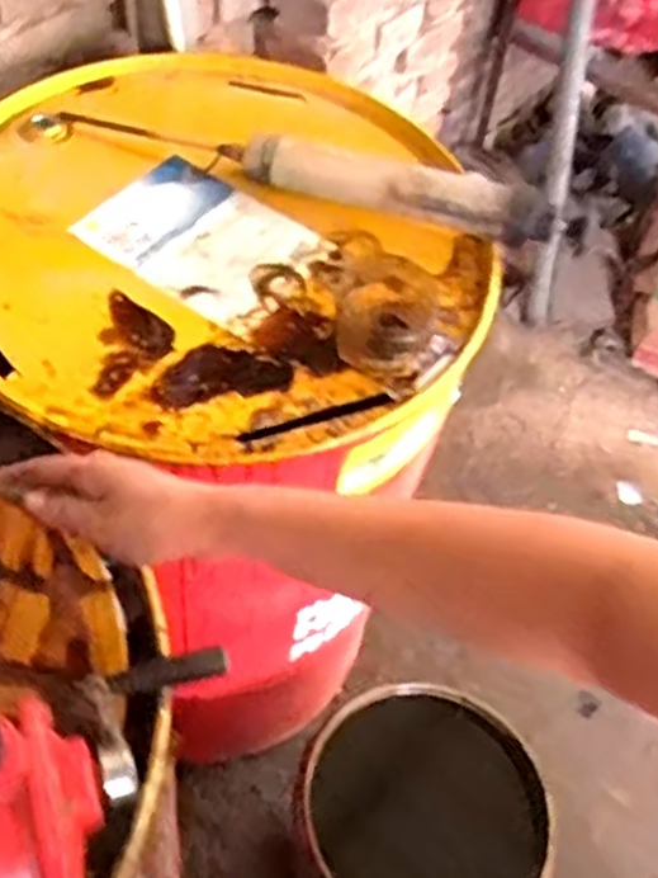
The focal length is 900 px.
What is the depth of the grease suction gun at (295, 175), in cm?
89.8
